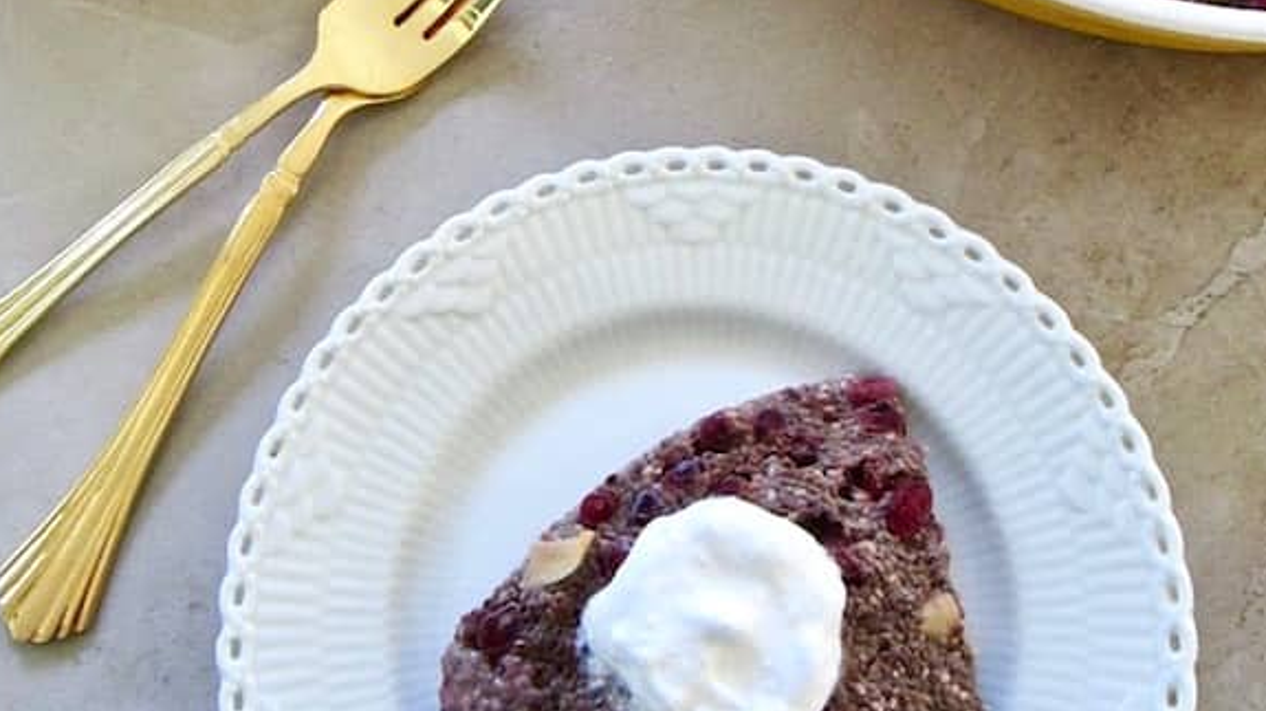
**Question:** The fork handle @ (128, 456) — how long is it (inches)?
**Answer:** 4.9 inches.

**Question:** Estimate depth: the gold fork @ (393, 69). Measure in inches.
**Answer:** 22.8 inches.

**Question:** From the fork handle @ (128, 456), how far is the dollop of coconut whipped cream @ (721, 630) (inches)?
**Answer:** 5.2 inches.

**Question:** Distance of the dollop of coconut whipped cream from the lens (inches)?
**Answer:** 19.3 inches.

